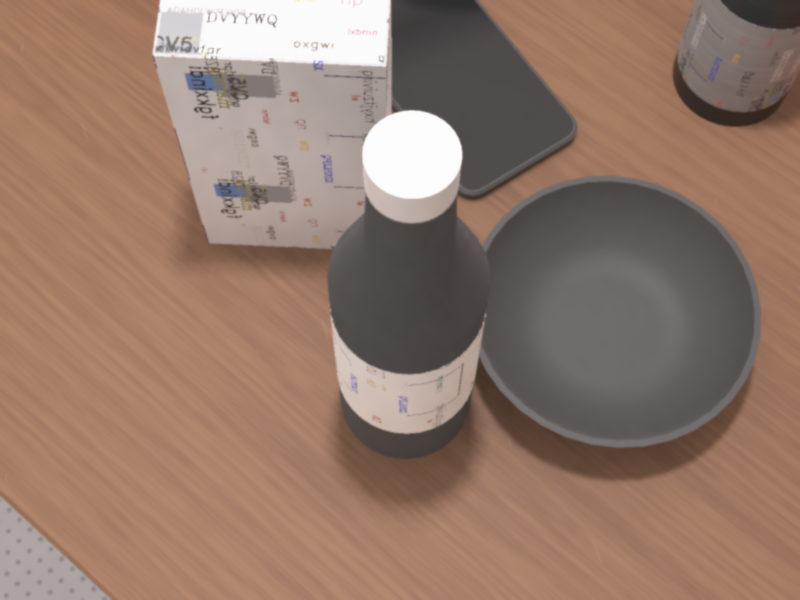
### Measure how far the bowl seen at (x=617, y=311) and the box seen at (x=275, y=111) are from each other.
200 mm

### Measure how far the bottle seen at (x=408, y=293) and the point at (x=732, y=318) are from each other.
216 mm

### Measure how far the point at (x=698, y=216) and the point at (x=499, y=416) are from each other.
130 mm

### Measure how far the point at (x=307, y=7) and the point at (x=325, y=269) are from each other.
169 mm

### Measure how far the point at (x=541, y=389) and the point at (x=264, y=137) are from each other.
173 mm

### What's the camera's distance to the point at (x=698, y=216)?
623 mm

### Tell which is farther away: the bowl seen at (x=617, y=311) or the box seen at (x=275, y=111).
the bowl

